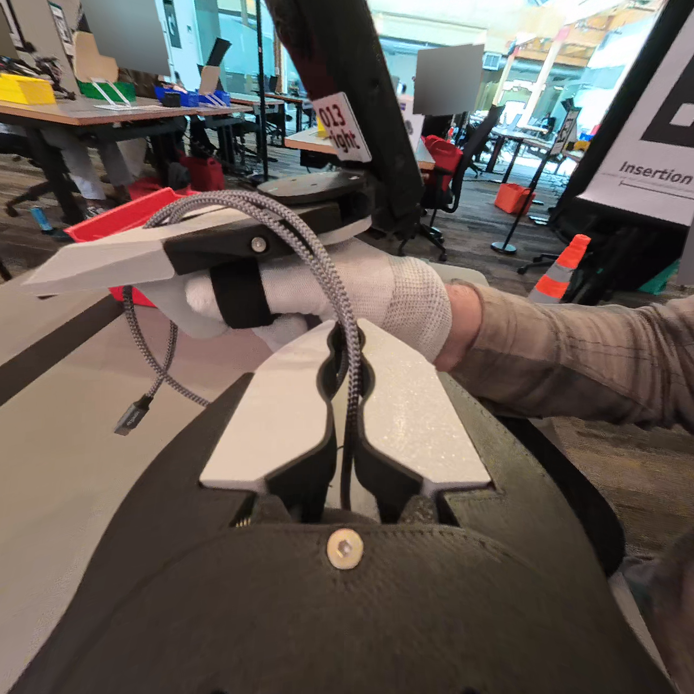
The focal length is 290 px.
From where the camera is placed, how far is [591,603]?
0.151 feet

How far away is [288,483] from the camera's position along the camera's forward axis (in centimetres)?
6.5

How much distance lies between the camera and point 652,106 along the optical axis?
353 millimetres

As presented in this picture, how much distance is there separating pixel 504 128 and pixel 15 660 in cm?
673.6

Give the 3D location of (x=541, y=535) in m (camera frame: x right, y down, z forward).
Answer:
(0.036, 0.035, 0.054)

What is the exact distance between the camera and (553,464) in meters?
0.28

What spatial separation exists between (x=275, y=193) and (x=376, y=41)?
72 mm

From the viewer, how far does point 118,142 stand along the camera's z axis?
7.915ft

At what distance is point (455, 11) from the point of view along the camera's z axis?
4757 mm

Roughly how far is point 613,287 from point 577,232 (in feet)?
1.68

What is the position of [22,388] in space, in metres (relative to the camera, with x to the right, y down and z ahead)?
(-0.330, 0.042, 0.296)

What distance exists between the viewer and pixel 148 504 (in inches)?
2.32

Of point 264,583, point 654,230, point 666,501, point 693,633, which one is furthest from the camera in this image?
point 666,501

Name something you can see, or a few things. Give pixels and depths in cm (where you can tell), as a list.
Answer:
- red bin (120, 221): 40.7 cm
- orange cone (563, 270): 111.5 cm
- grey braided usb-c cable (300, 240)

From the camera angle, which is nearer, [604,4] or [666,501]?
[666,501]

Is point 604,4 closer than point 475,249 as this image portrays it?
No

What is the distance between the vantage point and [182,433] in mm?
74

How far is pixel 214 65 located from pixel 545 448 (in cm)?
383.4
